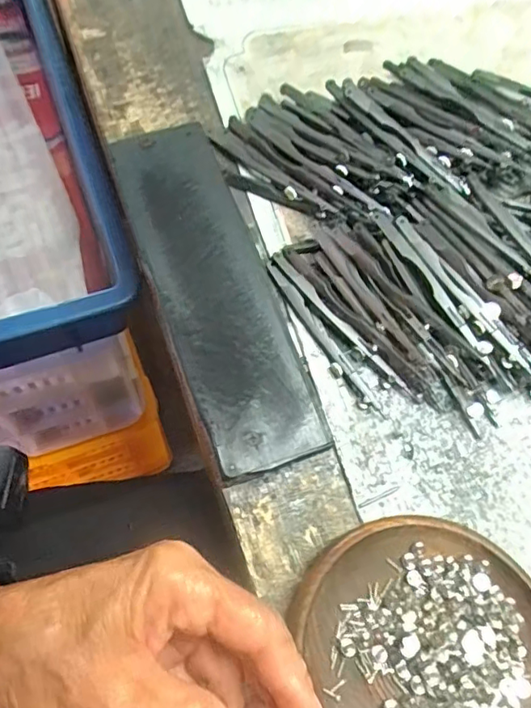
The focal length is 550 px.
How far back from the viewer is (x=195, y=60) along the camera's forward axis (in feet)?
1.218

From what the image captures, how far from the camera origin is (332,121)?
338 mm

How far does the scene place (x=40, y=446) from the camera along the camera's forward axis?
60.6 cm

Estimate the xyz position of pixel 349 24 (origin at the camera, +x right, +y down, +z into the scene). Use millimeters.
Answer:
(59, -234, 400)

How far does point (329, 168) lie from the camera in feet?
1.075

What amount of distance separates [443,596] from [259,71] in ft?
1.102

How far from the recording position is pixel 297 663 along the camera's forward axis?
0.613 ft

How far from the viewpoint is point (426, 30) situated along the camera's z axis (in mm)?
413

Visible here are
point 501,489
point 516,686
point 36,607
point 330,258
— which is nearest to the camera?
point 36,607

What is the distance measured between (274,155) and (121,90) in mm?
113

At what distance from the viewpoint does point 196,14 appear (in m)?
0.380

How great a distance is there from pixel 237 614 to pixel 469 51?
406 mm

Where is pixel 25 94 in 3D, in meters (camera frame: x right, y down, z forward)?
(-0.212, -0.229, 0.476)

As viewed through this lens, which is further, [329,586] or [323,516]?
[323,516]

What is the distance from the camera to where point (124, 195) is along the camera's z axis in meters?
0.321

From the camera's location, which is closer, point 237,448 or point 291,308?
point 237,448

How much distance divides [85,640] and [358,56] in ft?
1.288

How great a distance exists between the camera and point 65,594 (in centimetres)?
17.9

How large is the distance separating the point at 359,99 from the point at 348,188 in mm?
57

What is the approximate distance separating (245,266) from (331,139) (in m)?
0.094

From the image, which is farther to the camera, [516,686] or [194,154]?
[194,154]

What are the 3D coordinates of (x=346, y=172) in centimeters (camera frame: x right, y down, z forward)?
(4.6, -10.5, 32.6)

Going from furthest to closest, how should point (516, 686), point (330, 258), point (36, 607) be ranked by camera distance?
point (330, 258) > point (516, 686) > point (36, 607)
